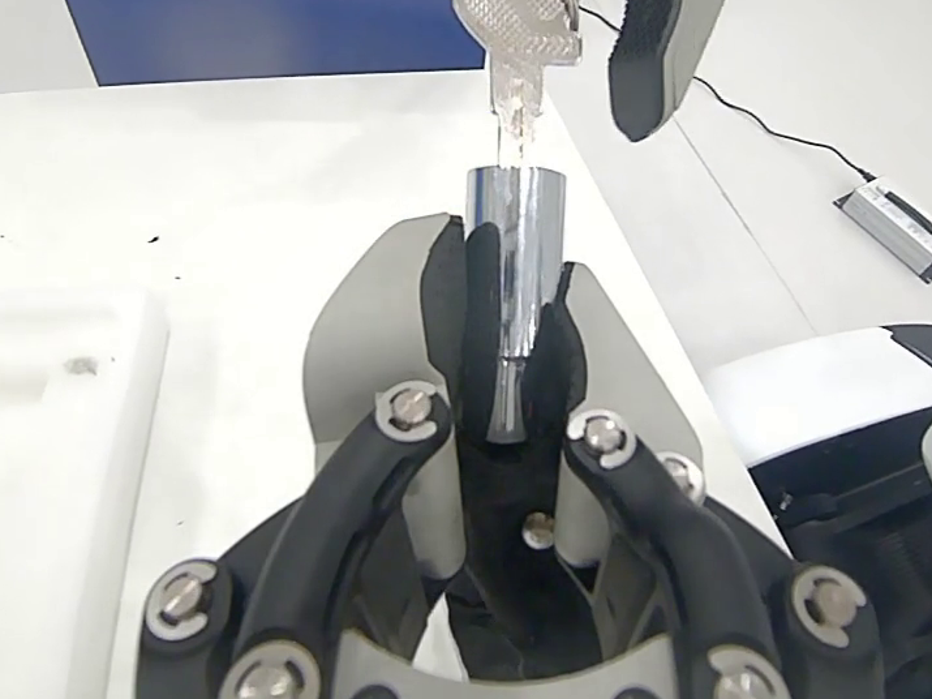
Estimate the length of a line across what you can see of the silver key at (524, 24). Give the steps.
Physical size ≈ 2.4 cm
Edges: (465, 27), (580, 23)
Apparent size = √((580 - 465)² + (27 - 23)²) = 115 px
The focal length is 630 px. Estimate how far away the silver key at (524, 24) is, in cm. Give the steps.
Depth = focal length · physical size / apparent size = 630 · 2.4 / 115 = 13.1 cm
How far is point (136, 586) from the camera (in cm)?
30.9
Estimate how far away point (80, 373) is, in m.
0.340
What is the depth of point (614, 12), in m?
2.029
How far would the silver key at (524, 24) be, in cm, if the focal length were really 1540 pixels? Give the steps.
Depth = focal length · physical size / apparent size = 1540 · 2.4 / 115 = 32.1 cm
